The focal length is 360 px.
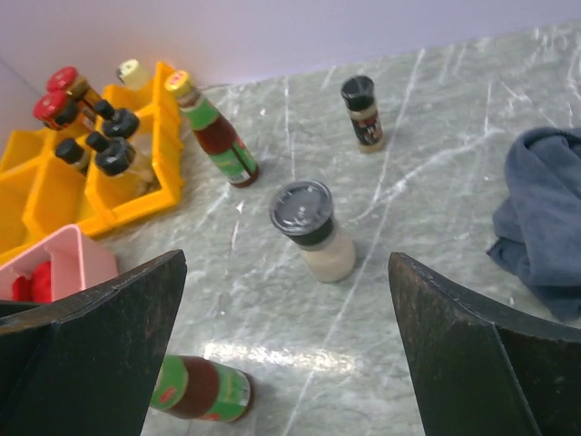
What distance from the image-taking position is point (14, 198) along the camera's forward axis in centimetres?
67.6

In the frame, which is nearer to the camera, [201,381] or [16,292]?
[201,381]

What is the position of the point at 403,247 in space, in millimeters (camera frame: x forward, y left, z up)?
(424, -126, -37)

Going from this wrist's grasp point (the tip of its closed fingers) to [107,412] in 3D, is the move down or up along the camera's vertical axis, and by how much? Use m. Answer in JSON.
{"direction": "down", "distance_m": 0.033}

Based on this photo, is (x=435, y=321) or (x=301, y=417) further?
(x=301, y=417)

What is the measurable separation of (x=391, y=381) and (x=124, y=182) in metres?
0.499

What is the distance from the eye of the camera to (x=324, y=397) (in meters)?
0.369

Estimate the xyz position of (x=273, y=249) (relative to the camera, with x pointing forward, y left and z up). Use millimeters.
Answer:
(481, 32, -45)

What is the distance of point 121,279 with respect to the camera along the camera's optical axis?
0.352 ft

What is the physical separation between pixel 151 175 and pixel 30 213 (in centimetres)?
19.8

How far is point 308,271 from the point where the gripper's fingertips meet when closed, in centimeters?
30.4

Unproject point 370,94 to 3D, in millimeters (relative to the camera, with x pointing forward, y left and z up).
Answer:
(431, -89, 148)

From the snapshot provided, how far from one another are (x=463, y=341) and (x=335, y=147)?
1.560 feet

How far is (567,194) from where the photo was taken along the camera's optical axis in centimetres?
35.8

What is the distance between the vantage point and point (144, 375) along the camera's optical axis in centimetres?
11.2

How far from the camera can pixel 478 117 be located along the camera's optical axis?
48.3 centimetres

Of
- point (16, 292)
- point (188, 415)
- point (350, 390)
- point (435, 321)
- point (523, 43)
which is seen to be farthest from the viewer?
point (523, 43)

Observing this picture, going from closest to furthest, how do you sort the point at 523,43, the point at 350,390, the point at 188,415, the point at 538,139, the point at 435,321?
the point at 435,321 < the point at 188,415 < the point at 350,390 < the point at 538,139 < the point at 523,43

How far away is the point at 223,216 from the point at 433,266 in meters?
0.303

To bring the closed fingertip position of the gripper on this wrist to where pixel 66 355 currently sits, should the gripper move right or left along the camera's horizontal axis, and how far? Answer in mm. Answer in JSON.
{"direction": "left", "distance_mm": 44}

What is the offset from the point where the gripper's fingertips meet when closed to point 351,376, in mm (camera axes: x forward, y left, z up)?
(222, -62, -149)

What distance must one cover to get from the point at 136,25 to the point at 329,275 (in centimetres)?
57.4

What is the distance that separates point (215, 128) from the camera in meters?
0.461

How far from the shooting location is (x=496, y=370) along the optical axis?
6.7cm

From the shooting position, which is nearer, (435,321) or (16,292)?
(435,321)

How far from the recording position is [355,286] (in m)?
0.419

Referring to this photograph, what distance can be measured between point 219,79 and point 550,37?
564 millimetres
